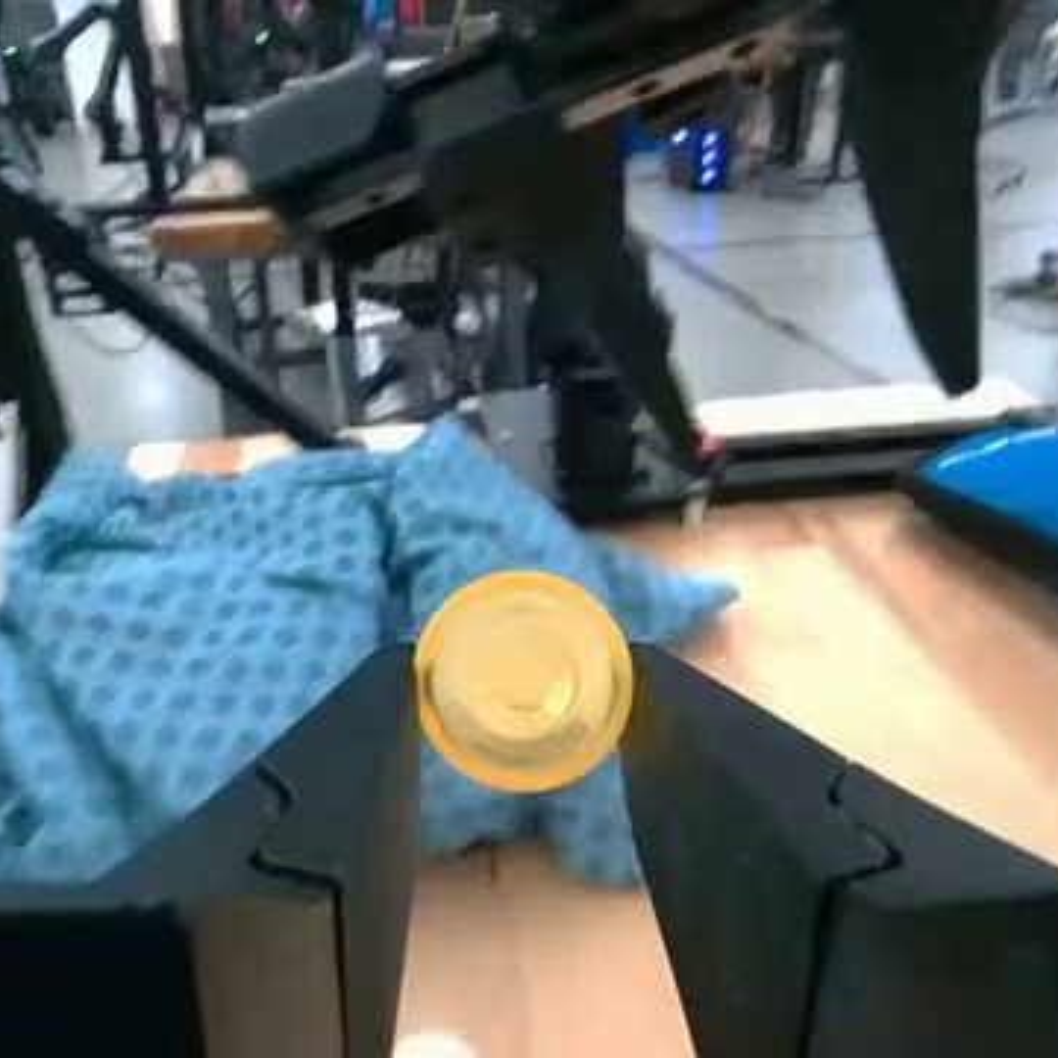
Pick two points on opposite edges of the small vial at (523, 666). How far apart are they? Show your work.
Actual size ≈ 2.3 cm
Opposite edges: (523, 571), (523, 792)
Size in pixels = 792 − 571 = 221 px
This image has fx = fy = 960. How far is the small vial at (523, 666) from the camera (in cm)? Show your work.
Distance from the camera = focal length × actual size ÷ size in pixels = 960 × 2.3 ÷ 221 = 10.0 cm
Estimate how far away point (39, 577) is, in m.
0.387
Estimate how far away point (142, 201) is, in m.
1.813
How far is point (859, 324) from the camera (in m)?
3.500
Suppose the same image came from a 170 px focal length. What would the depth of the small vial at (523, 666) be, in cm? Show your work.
Distance from the camera = focal length × actual size ÷ size in pixels = 170 × 2.3 ÷ 221 = 1.8 cm
